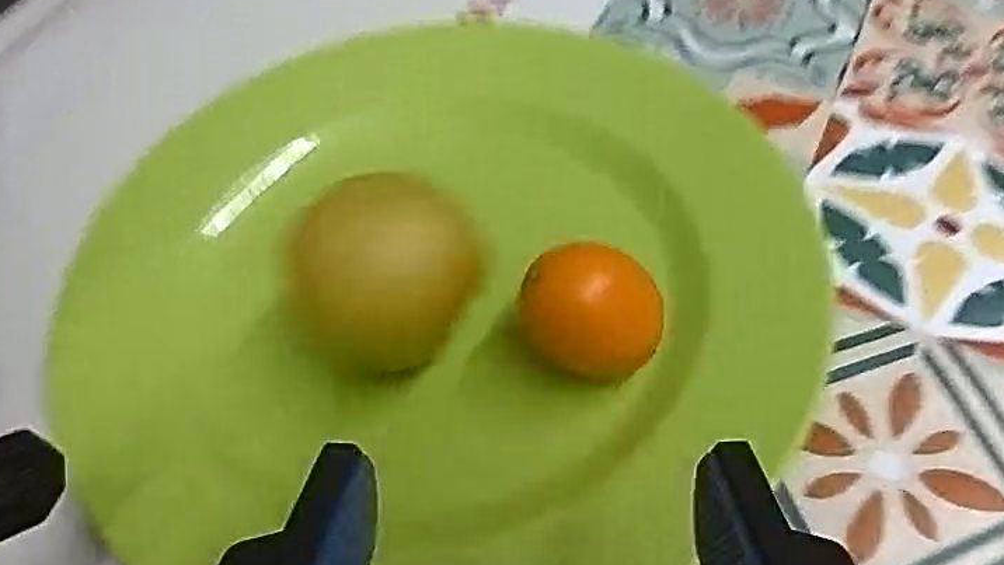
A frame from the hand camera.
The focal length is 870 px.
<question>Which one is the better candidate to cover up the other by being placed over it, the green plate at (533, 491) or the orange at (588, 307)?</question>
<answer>the green plate</answer>
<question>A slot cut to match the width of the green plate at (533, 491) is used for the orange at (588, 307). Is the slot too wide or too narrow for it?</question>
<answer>too wide</answer>
